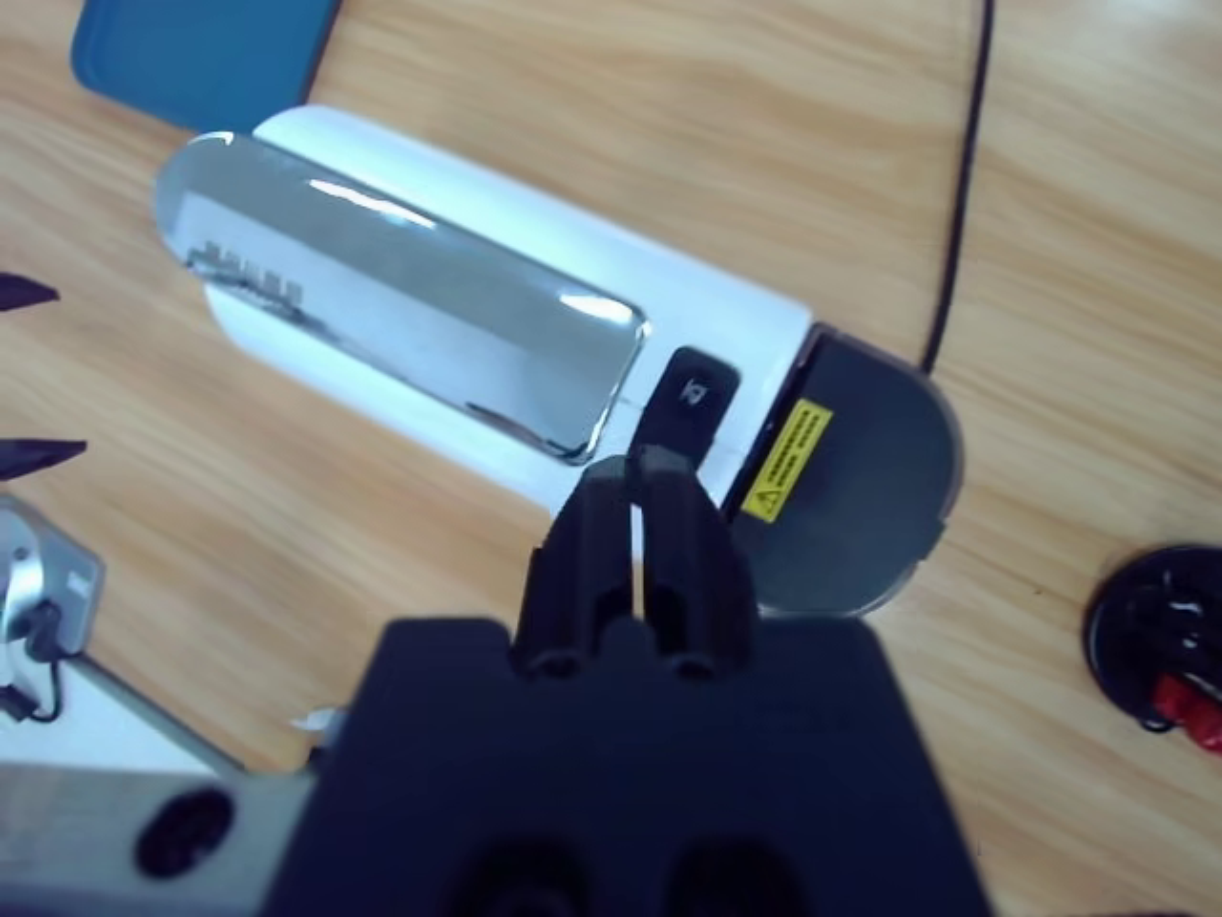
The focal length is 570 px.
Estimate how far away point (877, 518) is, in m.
0.201
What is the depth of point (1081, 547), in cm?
33.8
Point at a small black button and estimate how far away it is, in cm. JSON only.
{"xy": [697, 386], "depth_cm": 15.6}
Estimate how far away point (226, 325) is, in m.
0.200
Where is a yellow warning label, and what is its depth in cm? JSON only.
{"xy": [808, 421], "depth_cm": 20.2}
